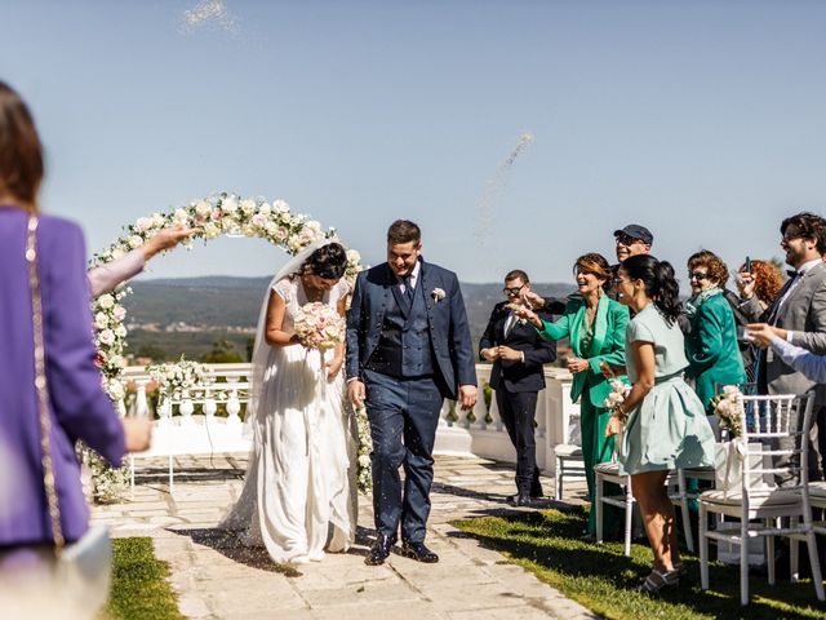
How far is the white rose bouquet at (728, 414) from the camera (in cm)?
577.0
